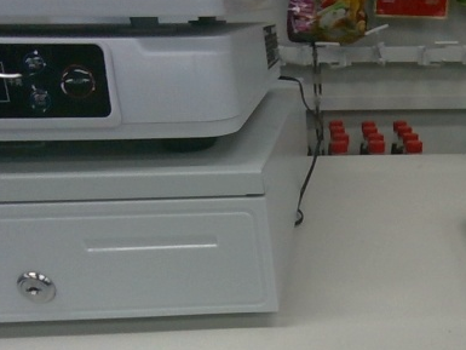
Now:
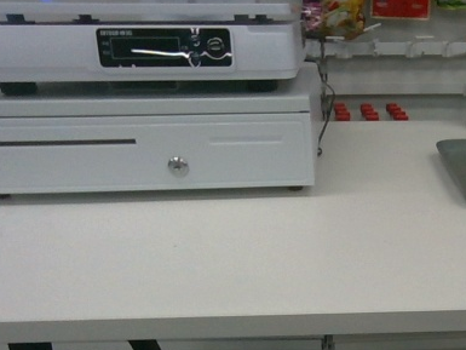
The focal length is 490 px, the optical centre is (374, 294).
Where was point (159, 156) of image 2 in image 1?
[0, 271]
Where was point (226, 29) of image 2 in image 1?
[97, 46]
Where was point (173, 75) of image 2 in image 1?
[2, 132]
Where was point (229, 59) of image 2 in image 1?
[105, 103]
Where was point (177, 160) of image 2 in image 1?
[34, 277]
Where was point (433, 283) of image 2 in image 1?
out of view
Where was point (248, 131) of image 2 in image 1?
[154, 229]
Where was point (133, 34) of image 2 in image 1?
out of view
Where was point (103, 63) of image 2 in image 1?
out of view
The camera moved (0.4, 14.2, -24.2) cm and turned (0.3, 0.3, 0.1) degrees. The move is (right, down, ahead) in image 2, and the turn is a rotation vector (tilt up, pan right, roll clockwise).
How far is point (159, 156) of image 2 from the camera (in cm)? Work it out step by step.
Same point in image 1: (0, 271)
Lens distortion: too large to triangulate
Depth: about 53.9 cm
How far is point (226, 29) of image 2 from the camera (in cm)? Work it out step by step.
Same point in image 1: (97, 46)
Lens distortion: small
Corrected for the turn = (97, 46) rotated by (-0.3, -0.3, -0.1) degrees = (94, 49)
Shift in x = 94 - 226 = -132 px
Pixels from centre = 94 - 374 = -280 px
Depth = (focal length * move right - pixels from centre * move ahead) / shift = (490 * 0.4 - (-280) * (-24.2)) / (-132) = (196 - 6776) / (-132) = -6580 / (-132) = 49.8 cm
